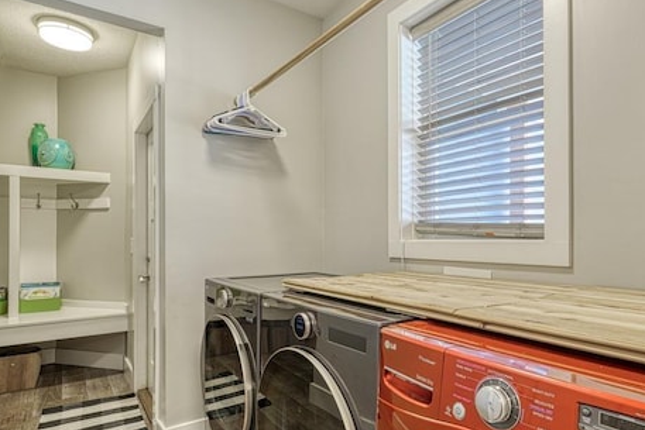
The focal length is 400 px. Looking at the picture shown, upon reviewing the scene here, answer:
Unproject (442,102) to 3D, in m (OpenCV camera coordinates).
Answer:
(0.57, -0.53, 1.93)

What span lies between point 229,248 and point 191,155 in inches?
21.5

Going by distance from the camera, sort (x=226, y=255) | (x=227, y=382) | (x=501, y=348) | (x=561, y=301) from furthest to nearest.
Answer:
1. (x=226, y=255)
2. (x=227, y=382)
3. (x=561, y=301)
4. (x=501, y=348)

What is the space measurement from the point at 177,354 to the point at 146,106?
1575 mm

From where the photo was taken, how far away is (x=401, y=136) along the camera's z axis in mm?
2038

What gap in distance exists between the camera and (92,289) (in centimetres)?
361

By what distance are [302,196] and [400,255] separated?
0.83 m

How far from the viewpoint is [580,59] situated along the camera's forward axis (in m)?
1.35

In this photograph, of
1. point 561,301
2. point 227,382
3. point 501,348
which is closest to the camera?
point 501,348

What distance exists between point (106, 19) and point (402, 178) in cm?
166

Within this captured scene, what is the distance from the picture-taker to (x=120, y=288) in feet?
11.7

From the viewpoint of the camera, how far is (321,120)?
267 cm

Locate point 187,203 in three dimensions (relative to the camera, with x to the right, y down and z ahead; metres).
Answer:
(-0.72, -0.05, 2.20)

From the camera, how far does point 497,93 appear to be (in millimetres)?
1670

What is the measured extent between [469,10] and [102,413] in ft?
10.3

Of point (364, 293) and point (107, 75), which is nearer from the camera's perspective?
point (364, 293)

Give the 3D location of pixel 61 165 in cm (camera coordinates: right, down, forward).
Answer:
(-220, -41, 354)

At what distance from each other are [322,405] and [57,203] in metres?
3.67

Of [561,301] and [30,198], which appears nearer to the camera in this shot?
[561,301]

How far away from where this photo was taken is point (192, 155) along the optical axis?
223cm

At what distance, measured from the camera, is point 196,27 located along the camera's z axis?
7.53 ft

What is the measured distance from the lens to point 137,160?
10.3 ft

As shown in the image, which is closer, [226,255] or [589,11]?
[589,11]
